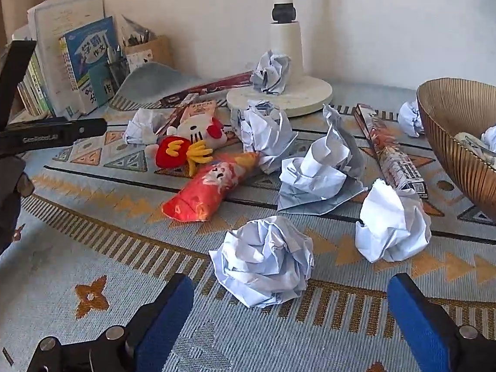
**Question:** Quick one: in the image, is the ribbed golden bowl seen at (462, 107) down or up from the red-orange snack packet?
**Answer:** up

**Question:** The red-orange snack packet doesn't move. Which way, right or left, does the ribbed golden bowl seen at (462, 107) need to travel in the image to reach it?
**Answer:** left

